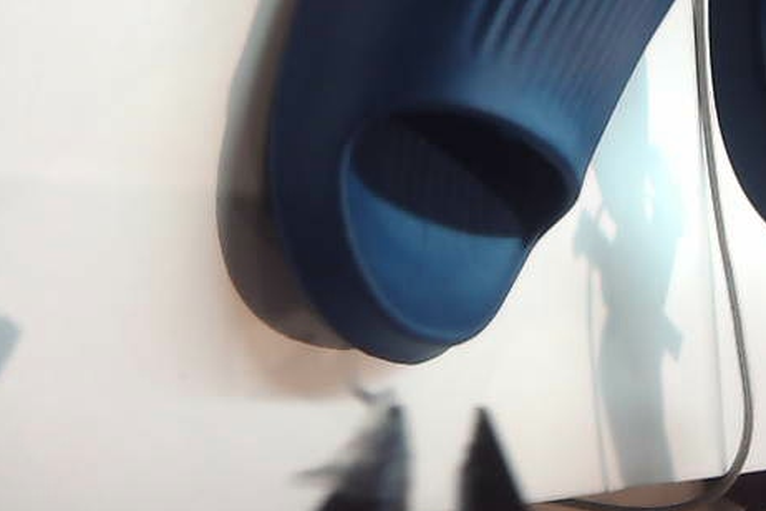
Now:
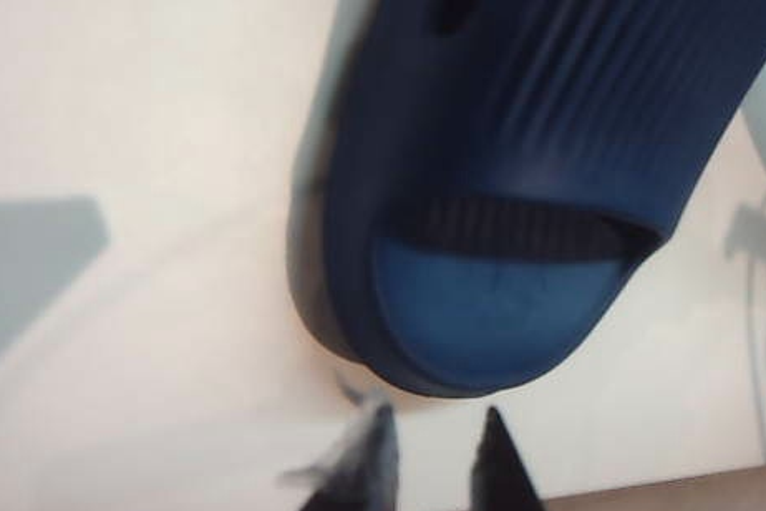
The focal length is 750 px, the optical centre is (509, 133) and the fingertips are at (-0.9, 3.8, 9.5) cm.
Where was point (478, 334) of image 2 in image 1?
[420, 286]
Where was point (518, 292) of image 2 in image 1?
[444, 252]
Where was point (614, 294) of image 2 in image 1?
[518, 268]
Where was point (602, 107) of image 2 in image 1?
[557, 42]
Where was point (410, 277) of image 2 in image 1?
[366, 213]
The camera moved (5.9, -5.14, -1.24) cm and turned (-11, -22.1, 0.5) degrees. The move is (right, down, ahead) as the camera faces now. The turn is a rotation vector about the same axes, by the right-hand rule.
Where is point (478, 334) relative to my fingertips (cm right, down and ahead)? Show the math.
Match in image 1: (420, 286)
Lens distortion: small
Without the rotation = (420, 286) rotated by (11, 22.1, -0.5) degrees = (715, 140)
Parallax in x = 715 - 478 = 237 px
Pixels from centre = 715 - 509 = 206 px
Depth = (focal length × move right - pixels from centre × move ahead) / parallax = (750 × 5.9 - 206 × (-1.24)) / 237 = (4425 - (-255.44)) / 237 = 4680.44 / 237 = 19.7 cm
Right of the camera = (x - centre x) × depth / focal length = (478 - 509) × 19.7 / 750 = -0.8 cm
Down from the camera = (y - centre y) × depth / focal length = (334 - 133) × 19.7 / 750 = 5.3 cm
From the fingertips = (right, down, depth) - fingertips = (-0.8, 5.3, 19.7) - (-0.9, 3.8, 9.5) = (0.1, 1.5, 10.2) cm
Would the fingertips close on that exact spot? no
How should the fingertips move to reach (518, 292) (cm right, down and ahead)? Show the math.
Match in image 1: (444, 252)
Lens distortion: small
Without the rotation = (444, 252) rotated by (11, 22.1, -0.5) degrees = (741, 106)
Parallax in x = 741 - 518 = 223 px
Pixels from centre = 741 - 509 = 232 px
Depth = (focal length × move right - pixels from centre × move ahead) / parallax = (750 × 5.9 - 232 × (-1.24)) / 223 = (4425 - (-287.68)) / 223 = 4712.68 / 223 = 21.1 cm
Right of the camera = (x - centre x) × depth / focal length = (518 - 509) × 21.1 / 750 = 0.3 cm
Down from the camera = (y - centre y) × depth / focal length = (292 - 133) × 21.1 / 750 = 4.5 cm
From the fingertips = (right, down, depth) - fingertips = (0.3, 4.5, 21.1) - (-0.9, 3.8, 9.5) = (1.2, 0.7, 11.6) cm
Would the fingertips close on that exact spot? no
